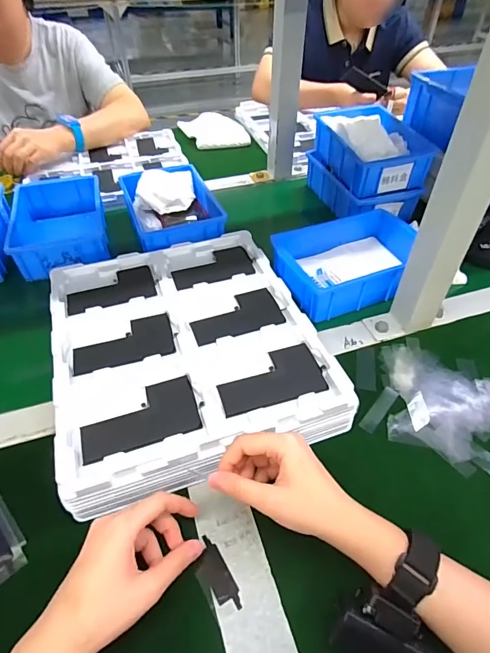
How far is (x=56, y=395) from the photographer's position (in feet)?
1.278

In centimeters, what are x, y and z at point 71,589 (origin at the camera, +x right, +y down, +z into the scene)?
(-11.7, 17.7, 27.3)

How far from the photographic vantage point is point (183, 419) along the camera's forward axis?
1.236 ft

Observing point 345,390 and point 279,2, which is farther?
point 279,2

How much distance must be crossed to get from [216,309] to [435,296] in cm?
25.8

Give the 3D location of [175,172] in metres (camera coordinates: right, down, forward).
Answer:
(-0.118, -0.262, 0.690)

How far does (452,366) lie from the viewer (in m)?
0.481

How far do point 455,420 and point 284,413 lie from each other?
190mm

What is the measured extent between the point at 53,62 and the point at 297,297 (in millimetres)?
863

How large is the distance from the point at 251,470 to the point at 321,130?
602 millimetres

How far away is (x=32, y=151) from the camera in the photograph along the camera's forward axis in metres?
0.763

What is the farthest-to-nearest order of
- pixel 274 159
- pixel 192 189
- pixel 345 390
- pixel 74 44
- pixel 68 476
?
pixel 74 44, pixel 274 159, pixel 192 189, pixel 345 390, pixel 68 476

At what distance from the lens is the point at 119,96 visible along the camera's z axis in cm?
90.5

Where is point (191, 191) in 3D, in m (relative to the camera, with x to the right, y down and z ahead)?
(-0.090, -0.228, 0.680)

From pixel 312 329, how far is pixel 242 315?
8.4cm

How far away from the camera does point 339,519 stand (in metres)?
0.306

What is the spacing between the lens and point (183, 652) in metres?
0.294

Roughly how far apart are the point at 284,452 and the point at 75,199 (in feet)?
1.927

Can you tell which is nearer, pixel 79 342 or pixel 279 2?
pixel 79 342

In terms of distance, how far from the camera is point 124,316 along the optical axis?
0.472 meters

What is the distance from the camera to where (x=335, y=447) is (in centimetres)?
41.1

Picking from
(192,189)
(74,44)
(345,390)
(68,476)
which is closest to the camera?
(68,476)

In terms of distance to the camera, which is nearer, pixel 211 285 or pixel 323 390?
pixel 323 390
